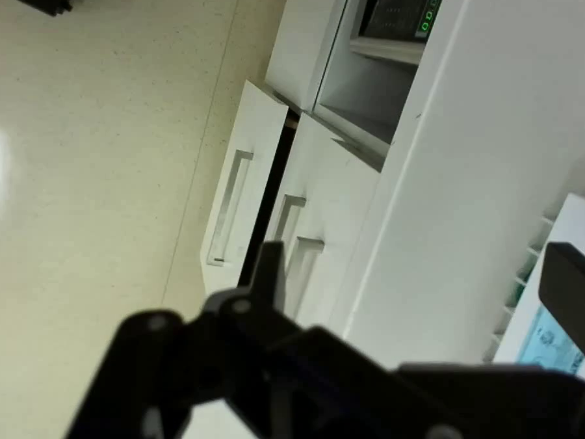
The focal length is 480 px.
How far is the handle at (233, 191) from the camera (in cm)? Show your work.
Physical span ≈ 24.1 cm
Edges: (214, 265), (244, 151)
Apparent span = sqrt((244 - 214)^2 + (265 - 151)^2) = 118 px
Distance from the camera = focal length * physical span / apparent span = 480 * 24.1 / 118 = 98.0 cm
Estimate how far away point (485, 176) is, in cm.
47.5
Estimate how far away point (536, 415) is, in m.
0.084
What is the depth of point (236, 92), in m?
1.281
